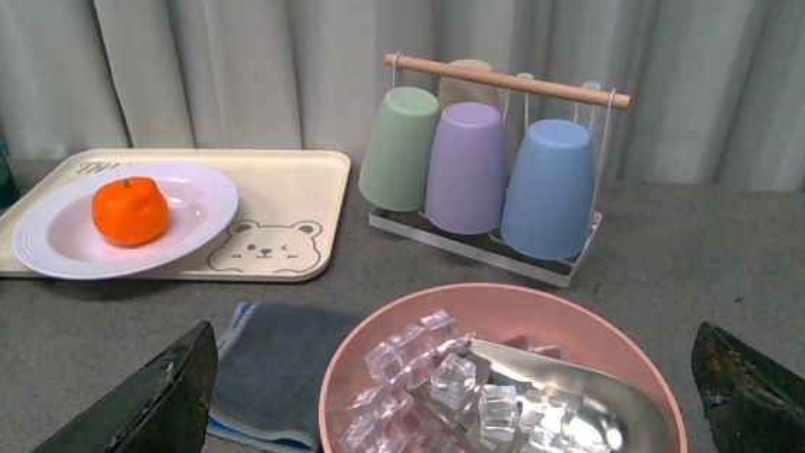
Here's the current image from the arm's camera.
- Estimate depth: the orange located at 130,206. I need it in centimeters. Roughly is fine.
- 59 centimeters
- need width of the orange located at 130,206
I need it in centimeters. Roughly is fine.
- 7 centimeters
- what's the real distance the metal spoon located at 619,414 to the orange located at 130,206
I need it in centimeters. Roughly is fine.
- 49 centimeters
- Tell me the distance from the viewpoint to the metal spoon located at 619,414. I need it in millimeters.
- 312 millimeters
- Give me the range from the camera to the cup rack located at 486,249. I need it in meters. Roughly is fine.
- 0.59 meters
